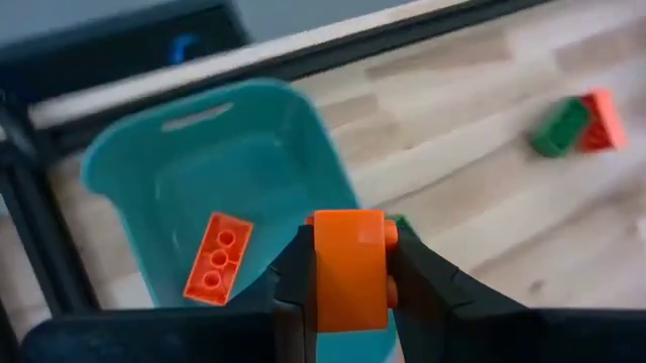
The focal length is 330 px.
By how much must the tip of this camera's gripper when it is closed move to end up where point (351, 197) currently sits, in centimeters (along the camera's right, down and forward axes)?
(0.7, -1.1, 10.5)

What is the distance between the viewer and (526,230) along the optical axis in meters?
0.337

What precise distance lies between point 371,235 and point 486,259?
0.927ft

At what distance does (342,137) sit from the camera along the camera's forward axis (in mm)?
302

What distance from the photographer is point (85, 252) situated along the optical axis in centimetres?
24.7

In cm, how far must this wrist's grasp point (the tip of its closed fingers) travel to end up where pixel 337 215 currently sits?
2.3

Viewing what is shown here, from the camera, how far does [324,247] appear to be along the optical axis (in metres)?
0.088

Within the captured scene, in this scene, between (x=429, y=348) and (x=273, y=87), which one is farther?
(x=273, y=87)

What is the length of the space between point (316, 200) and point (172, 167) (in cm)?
11.9

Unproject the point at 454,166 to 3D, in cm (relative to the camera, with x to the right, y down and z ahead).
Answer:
(12.8, -1.8, 32.5)

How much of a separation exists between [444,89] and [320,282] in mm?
300

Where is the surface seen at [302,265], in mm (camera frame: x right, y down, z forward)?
(-5, 19, 76)

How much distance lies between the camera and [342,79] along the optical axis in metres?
0.307

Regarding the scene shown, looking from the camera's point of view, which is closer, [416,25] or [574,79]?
[416,25]

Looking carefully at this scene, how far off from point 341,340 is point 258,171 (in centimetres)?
14.8

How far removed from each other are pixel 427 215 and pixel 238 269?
18.0cm

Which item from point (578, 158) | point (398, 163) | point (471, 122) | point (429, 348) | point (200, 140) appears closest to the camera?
point (429, 348)

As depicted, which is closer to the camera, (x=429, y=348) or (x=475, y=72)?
(x=429, y=348)

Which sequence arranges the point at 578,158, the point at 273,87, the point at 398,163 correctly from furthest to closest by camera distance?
the point at 578,158 → the point at 398,163 → the point at 273,87

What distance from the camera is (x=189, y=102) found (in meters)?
0.202

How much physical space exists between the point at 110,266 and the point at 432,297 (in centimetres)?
26.6

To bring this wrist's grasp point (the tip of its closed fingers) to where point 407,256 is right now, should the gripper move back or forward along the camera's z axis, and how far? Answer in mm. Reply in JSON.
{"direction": "back", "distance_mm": 27}

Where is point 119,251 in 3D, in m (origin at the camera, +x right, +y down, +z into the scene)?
(-0.161, 0.052, 0.253)

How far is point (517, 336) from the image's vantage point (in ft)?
0.139

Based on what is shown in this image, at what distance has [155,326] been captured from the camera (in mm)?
35

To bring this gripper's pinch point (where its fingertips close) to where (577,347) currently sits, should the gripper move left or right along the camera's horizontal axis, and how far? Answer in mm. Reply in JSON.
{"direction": "right", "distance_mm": 18}

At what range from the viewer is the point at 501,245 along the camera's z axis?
32.9 centimetres
